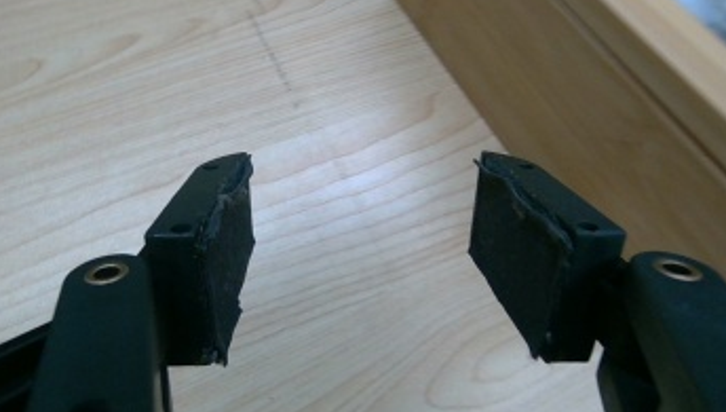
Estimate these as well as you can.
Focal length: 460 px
the point at (304, 47) / the point at (364, 13) distance (metres) = 0.044
larger camera distance the point at (600, 239) or the point at (456, 214) = point at (456, 214)
farther from viewpoint the point at (716, 142) vs the point at (119, 167) = point at (119, 167)
nearer item, the point at (364, 13) vs the point at (281, 214) = point at (281, 214)
3D distance between the point at (281, 214) and the point at (716, 142) (metres) = 0.155
